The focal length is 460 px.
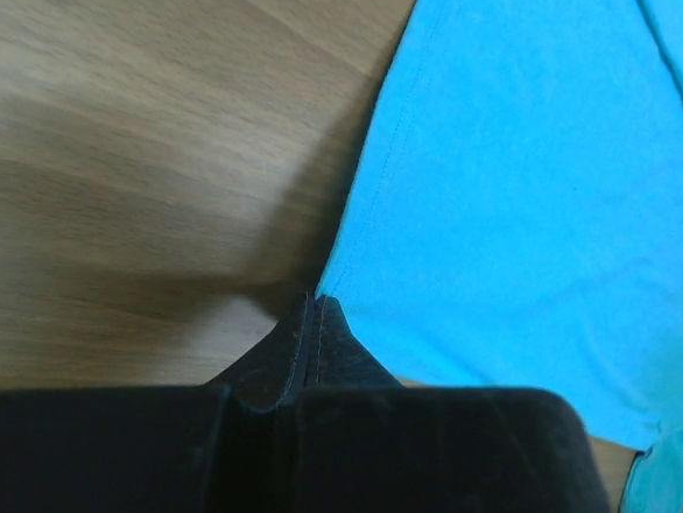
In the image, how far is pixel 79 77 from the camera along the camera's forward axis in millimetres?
120

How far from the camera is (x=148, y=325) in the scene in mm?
143

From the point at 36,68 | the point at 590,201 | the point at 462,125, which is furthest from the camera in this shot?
the point at 590,201

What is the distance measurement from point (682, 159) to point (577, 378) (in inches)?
6.67

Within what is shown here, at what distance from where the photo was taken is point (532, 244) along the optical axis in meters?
0.243

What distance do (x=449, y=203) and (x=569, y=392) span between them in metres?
0.174

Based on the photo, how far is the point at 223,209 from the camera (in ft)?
0.489

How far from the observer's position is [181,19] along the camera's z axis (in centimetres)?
13.1

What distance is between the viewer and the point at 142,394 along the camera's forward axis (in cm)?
3.4

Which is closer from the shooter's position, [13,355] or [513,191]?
[13,355]

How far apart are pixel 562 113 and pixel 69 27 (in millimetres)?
220

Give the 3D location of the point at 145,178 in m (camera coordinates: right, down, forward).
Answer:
(-0.058, -0.023, 0.134)

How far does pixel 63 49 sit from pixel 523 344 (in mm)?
247

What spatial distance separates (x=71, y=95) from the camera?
0.393 ft

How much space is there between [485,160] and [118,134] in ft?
0.505

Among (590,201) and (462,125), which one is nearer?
(462,125)

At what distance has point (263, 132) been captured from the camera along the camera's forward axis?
0.497 feet

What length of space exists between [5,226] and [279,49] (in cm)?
9.6

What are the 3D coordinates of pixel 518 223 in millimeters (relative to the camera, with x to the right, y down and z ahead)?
(90, -17, 233)

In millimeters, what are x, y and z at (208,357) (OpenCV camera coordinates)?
(-46, 35, 156)

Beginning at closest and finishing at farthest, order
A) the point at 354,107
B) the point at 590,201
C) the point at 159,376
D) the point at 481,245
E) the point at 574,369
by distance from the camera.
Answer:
the point at 159,376
the point at 354,107
the point at 481,245
the point at 590,201
the point at 574,369

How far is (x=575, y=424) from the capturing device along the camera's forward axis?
33 millimetres

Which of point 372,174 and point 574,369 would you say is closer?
point 372,174
